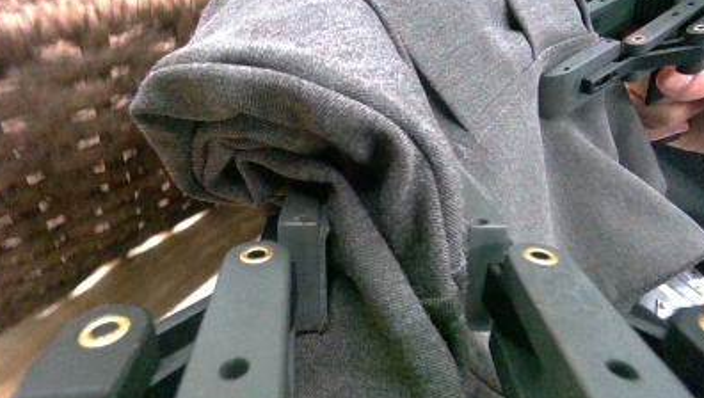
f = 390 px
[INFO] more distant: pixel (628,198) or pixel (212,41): pixel (628,198)
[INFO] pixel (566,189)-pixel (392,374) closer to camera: pixel (392,374)
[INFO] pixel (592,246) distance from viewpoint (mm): 184
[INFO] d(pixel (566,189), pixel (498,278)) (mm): 138
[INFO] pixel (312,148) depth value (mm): 86
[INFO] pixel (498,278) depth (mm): 77
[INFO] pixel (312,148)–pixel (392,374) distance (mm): 51
